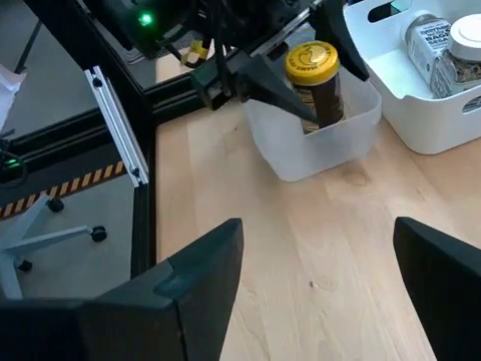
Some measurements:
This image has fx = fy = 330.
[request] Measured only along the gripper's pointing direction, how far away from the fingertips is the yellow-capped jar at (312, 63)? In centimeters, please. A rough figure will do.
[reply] Approx. 21 centimeters.
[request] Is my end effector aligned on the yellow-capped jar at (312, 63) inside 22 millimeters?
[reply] No.
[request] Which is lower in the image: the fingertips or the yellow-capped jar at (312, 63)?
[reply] The fingertips.
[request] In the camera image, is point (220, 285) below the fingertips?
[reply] Yes.
